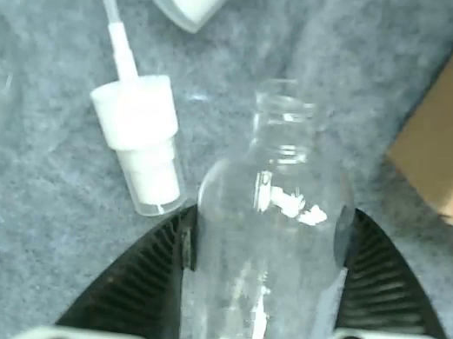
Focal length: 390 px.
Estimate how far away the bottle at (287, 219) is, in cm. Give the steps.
Actual size ≈ 4.3 cm
Endpoints: (200, 214), (351, 223)
Size in the image = sqrt((351 - 200)^2 + (223 - 214)^2) = 151 px
Distance from the camera = focal length * actual size / size in the image = 390 * 4.3 / 151 = 11.1 cm
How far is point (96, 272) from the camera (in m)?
0.152
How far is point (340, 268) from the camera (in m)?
0.107
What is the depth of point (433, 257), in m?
0.151
